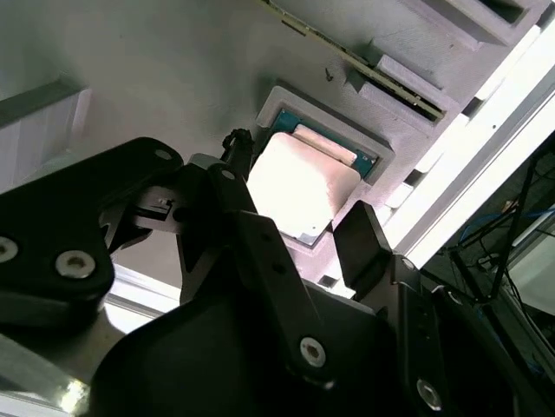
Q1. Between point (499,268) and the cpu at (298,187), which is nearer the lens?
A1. cpu at (298,187)

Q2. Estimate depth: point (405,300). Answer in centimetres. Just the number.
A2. 9

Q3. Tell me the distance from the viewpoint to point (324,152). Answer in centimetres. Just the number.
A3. 14

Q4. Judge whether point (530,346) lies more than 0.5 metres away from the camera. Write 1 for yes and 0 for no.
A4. 1

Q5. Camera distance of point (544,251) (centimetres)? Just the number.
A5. 105

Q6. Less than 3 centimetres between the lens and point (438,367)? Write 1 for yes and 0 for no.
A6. 0

